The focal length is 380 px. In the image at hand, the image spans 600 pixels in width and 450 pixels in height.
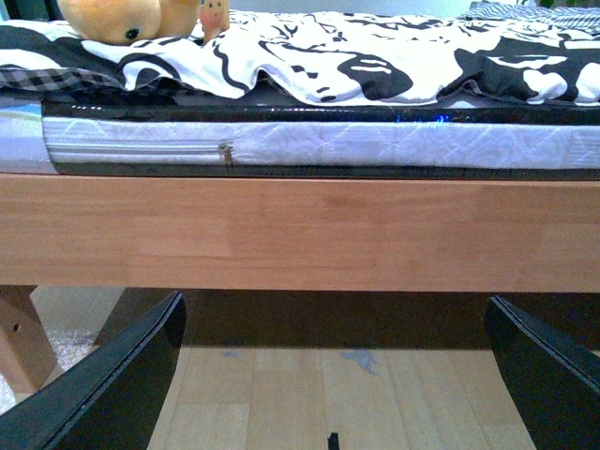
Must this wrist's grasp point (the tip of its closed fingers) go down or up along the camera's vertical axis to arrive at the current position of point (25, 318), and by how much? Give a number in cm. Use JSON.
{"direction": "down", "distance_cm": 11.7}

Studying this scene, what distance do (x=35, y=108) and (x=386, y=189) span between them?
0.379 meters

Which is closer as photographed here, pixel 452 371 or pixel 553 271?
pixel 553 271

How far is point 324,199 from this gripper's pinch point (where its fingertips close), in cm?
33.0

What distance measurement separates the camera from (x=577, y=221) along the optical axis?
44.6 cm

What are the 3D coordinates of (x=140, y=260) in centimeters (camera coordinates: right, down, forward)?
(-20.0, 3.7, 46.8)

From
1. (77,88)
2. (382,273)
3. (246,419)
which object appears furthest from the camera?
(246,419)

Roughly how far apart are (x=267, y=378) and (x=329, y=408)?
0.128 metres

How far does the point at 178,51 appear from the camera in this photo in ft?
1.251

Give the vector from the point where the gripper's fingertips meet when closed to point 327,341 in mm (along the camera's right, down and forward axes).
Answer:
(50, 214, 690)

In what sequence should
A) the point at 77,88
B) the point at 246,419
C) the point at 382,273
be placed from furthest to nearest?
1. the point at 246,419
2. the point at 382,273
3. the point at 77,88

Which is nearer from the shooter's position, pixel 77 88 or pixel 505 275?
pixel 77 88

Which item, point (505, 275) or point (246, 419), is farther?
point (246, 419)

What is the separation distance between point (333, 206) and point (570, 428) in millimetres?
365

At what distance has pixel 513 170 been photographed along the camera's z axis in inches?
16.44

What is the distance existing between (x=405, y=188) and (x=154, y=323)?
378mm

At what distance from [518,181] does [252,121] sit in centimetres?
30.5

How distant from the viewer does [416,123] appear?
0.390m

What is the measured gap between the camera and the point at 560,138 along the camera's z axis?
0.398 meters

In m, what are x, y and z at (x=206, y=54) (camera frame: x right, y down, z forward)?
(-0.099, -0.187, 0.396)

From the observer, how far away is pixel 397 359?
2.445 feet

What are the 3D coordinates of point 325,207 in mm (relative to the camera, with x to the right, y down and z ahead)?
(30, -26, 433)

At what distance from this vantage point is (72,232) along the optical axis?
448 millimetres

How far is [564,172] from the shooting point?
0.423 m

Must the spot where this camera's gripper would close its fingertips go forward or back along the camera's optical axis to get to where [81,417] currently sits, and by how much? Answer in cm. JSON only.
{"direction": "back", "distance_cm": 4.2}

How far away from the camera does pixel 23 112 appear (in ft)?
1.242

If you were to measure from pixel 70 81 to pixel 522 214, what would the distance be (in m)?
0.512
